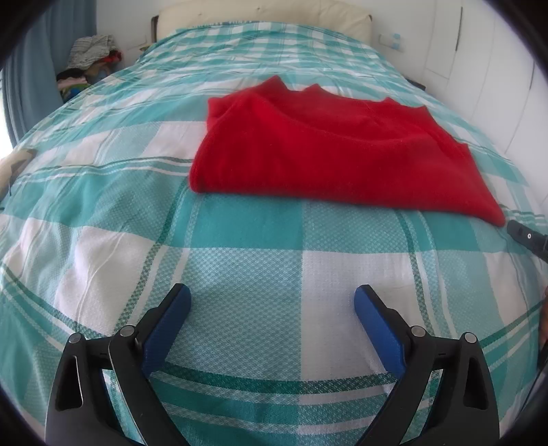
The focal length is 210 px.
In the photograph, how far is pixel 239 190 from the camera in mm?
147

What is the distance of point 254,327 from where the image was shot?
0.094 metres

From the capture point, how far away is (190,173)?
145 millimetres

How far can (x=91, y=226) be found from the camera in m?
0.124

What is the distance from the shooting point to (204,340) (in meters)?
0.088

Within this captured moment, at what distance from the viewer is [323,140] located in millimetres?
152

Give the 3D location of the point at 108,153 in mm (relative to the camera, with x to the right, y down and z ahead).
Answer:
(-201, -91, 192)

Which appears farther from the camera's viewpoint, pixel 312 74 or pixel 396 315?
pixel 312 74

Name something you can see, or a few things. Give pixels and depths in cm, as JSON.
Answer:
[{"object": "checked bed", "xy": [239, 257], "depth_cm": 11.9}, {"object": "red sweater", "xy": [329, 148], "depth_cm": 15.0}]

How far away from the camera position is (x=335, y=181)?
5.54 inches

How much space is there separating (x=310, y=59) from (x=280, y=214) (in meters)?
0.849

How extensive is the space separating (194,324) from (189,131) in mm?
208

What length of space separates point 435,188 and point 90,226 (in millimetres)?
294

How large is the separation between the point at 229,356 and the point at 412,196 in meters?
0.165

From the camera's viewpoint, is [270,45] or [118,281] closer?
[118,281]

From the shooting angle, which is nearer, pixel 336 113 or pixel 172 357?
pixel 172 357

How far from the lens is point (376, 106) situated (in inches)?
10.09

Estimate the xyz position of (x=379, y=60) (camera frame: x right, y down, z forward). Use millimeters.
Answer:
(644, -988, 836)
